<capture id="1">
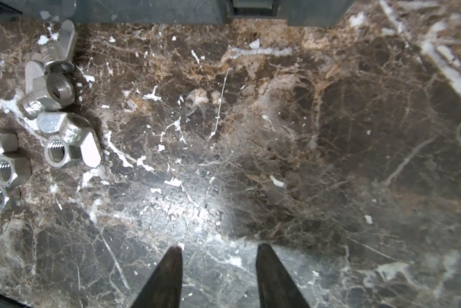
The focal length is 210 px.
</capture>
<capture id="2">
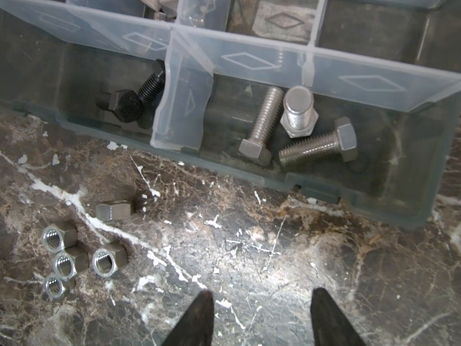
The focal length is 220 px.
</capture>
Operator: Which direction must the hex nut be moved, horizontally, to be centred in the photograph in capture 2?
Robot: right
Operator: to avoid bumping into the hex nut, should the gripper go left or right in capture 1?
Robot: right
